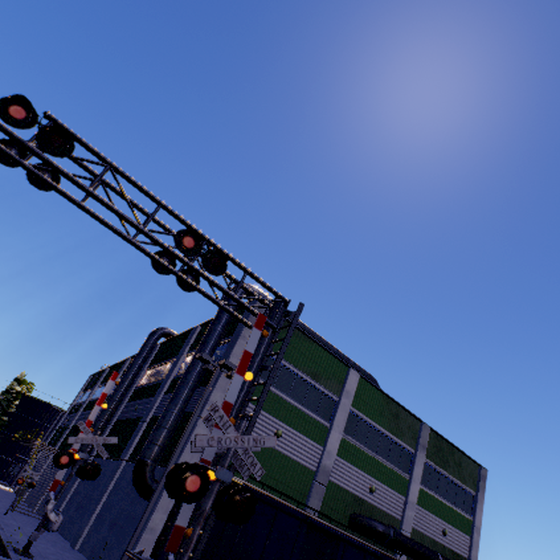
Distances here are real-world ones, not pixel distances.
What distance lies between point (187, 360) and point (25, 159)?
67.5ft

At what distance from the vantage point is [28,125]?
30.3ft

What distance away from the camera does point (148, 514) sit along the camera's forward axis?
18278mm

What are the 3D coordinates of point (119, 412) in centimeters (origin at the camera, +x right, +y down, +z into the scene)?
(-1245, 1073, 3354)

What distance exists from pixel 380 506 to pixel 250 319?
48.3 feet

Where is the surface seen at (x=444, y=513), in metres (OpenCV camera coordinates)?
(12.02, 17.14, 28.76)

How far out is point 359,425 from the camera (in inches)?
1052

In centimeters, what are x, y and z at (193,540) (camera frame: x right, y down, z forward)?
(-163, 510, 792)

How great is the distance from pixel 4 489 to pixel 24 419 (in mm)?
21607

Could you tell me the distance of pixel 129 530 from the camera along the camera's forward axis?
63.4ft

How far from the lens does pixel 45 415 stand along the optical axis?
67.7m

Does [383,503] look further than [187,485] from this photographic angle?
Yes

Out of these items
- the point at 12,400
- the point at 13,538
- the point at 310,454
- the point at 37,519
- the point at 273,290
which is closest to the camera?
the point at 273,290

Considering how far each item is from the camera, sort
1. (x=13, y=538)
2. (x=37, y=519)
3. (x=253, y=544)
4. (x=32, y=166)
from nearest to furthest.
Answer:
(x=32, y=166), (x=253, y=544), (x=13, y=538), (x=37, y=519)

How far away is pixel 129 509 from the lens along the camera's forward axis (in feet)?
68.3

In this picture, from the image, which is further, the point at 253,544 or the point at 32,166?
the point at 253,544

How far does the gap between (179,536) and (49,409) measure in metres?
71.2

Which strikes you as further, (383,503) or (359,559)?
(383,503)

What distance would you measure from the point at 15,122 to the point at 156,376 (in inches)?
1019

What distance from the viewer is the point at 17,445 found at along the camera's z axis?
6481cm

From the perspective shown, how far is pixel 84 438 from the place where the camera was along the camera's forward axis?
18.1 meters

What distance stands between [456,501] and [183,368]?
22.6 meters

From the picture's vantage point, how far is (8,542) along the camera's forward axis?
16.6 m
